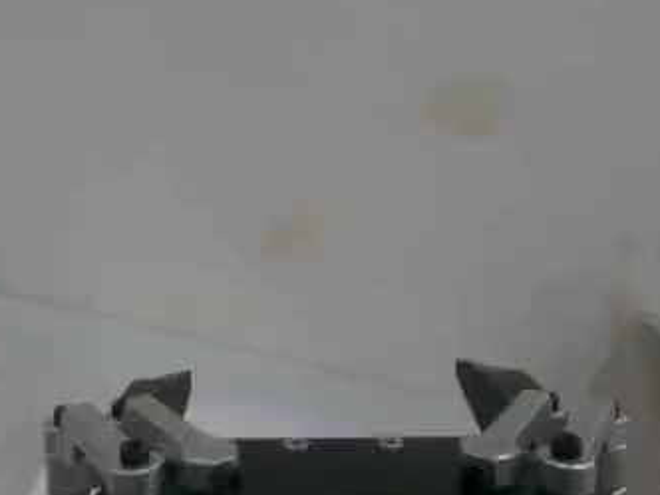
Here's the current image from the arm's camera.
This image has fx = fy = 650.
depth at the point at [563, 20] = 662 millimetres.
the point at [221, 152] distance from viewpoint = 682 millimetres.
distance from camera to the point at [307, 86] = 670 millimetres.
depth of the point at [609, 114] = 684 millimetres.
